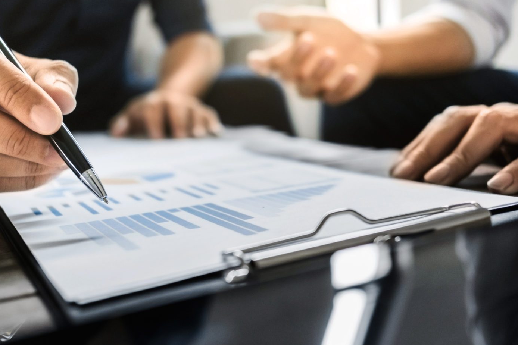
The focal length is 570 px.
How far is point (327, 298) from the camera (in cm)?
19.9
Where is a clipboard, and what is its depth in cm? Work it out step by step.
Pixel: (240, 259)
Opposite edges: (37, 289), (488, 220)
Span in the image = √((488 - 37)² + (289 - 220)²) = 456 px
Real span ≈ 17.0 cm
Distance from the camera = focal length × real span / span in the image = 570 × 17.0 / 456 = 21.2 cm
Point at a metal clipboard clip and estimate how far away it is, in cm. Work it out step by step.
Pixel: (346, 240)
Opposite edges: (227, 261), (484, 208)
Span in the image = √((484 - 227)² + (261 - 208)²) = 262 px
Real span ≈ 10.7 cm
Distance from the camera = focal length × real span / span in the image = 570 × 10.7 / 262 = 23.3 cm
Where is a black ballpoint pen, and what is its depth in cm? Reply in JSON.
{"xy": [62, 132], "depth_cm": 28.6}
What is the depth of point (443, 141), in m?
0.353
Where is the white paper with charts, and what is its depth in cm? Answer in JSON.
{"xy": [193, 211], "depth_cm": 29.7}
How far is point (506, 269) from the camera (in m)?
0.226
